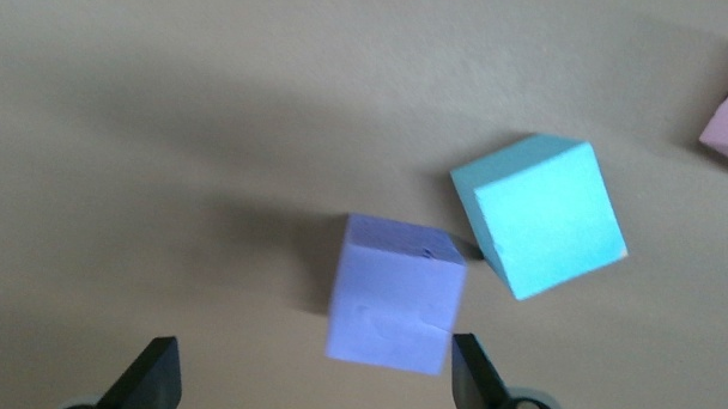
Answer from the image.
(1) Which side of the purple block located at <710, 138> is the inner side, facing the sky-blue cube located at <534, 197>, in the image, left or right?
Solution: left
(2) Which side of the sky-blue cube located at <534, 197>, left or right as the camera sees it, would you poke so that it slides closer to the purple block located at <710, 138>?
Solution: left
